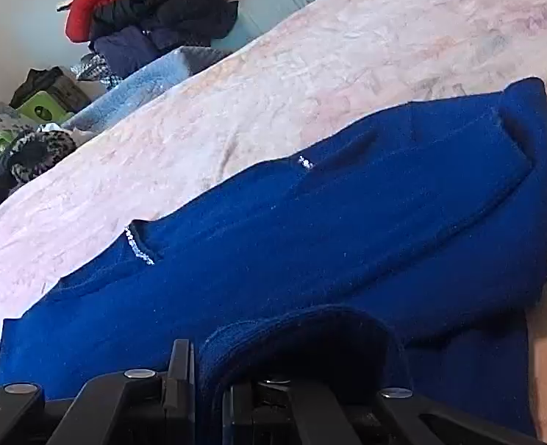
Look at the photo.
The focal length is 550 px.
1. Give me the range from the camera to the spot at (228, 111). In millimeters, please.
Approx. 626 mm.
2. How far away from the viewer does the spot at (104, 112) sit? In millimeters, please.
Approx. 1188 mm.
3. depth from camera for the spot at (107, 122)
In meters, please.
Approx. 1.176 m.
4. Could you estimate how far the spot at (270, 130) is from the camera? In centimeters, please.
Approx. 51.0 cm.
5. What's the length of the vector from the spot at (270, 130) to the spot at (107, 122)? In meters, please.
Approx. 0.772 m.
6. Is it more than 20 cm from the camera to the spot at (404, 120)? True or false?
True.
